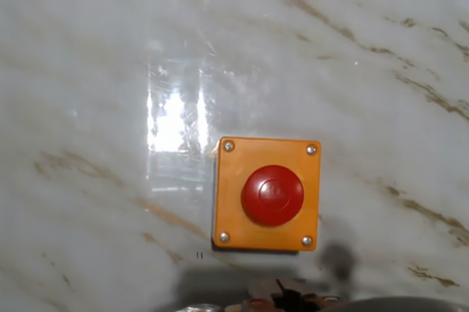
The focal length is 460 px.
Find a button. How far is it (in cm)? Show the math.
Location: (271, 194)
Edges: (241, 196), (303, 196)
Apparent span = 303 − 241 = 62 px
Actual span ≈ 4.1 cm
Depth = focal length × actual span ÷ apparent span = 460 × 4.1 ÷ 62 = 30.4 cm
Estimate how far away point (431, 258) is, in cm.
39.5
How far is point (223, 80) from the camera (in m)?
0.392
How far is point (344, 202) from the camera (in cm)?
39.3
